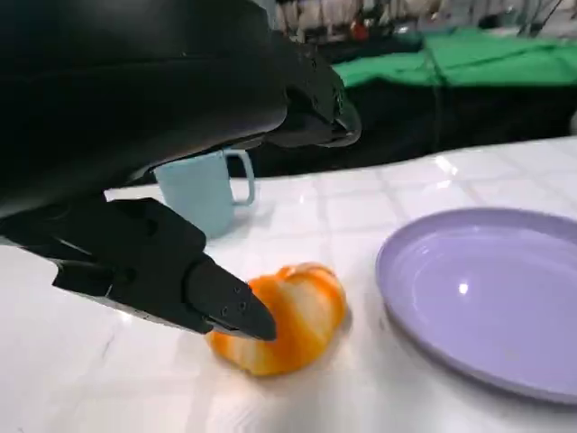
The spot at pixel (558, 106) is how far from the spot at pixel (521, 18)? (in centimetres) Number only.
64
quick check: the spot at pixel (499, 64) or the spot at pixel (522, 215) closer to cam?
spot at pixel (522, 215)
Does the spot at pixel (521, 18) lie farther from the camera than the spot at pixel (221, 181)? (Y/N)
Y
What distance separates the spot at pixel (56, 271) from the camera? (in centimetres) Number only.
38
Which is more close to camera, the spot at pixel (211, 244) or the spot at pixel (558, 106)?
spot at pixel (211, 244)
I'd like to know the distance between the spot at pixel (499, 64) and the spot at pixel (522, 215). (in centimetres) Number only.
49
